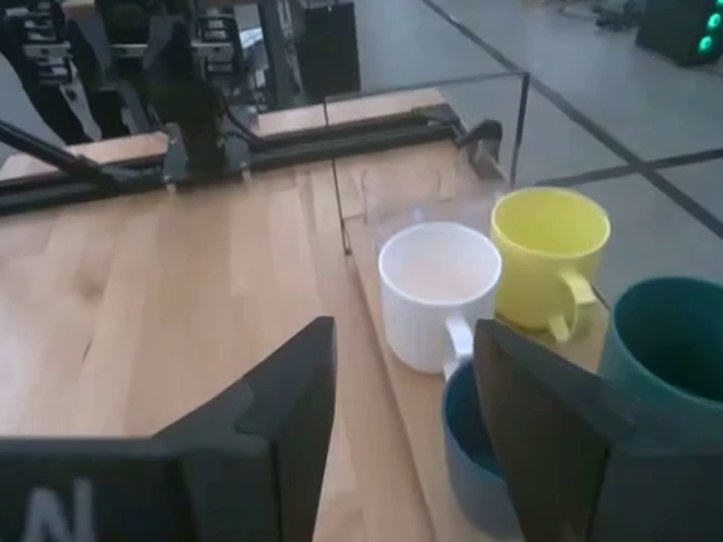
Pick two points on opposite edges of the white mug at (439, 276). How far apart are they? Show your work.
Physical size ≈ 11.4 cm
Endpoints: (439, 222), (439, 372)
Size in pixels = 372 − 222 = 150 px
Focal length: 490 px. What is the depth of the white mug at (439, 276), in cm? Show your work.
Distance from the camera = focal length × physical size ÷ size in pixels = 490 × 11.4 ÷ 150 = 37.2 cm
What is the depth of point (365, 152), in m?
0.72
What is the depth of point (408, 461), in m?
0.38
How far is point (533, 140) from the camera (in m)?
2.37
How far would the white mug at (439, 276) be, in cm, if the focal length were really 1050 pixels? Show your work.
Distance from the camera = focal length × physical size ÷ size in pixels = 1050 × 11.4 ÷ 150 = 79.8 cm
